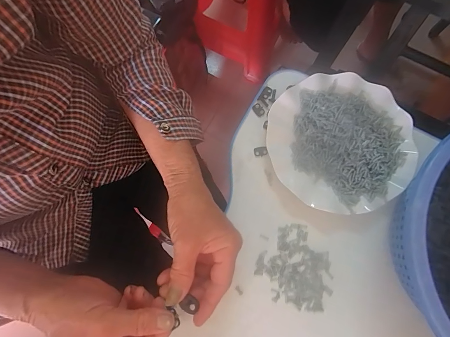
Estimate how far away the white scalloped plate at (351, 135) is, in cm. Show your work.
Endpoints: (266, 146), (416, 146)
Physical span ≈ 19.8 cm
Span in the image = 416 - 266 = 150 px
Focal length ≈ 270 px
Distance = focal length · physical span / span in the image = 270 · 19.8 / 150 = 35.6 cm
